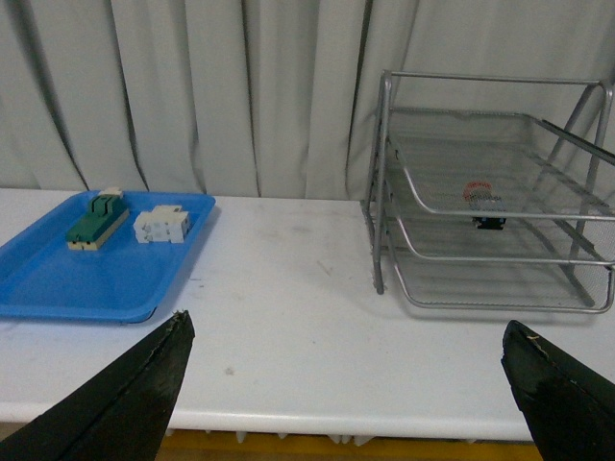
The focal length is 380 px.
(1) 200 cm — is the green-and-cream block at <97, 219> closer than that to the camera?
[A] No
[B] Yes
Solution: B
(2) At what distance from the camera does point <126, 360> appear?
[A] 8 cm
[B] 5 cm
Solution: A
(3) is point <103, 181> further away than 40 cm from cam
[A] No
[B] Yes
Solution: B
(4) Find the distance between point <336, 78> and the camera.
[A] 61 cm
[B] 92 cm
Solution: A
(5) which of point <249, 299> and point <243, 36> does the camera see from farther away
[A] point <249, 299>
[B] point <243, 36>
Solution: B
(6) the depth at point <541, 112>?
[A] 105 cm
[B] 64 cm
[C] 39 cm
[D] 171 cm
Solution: B
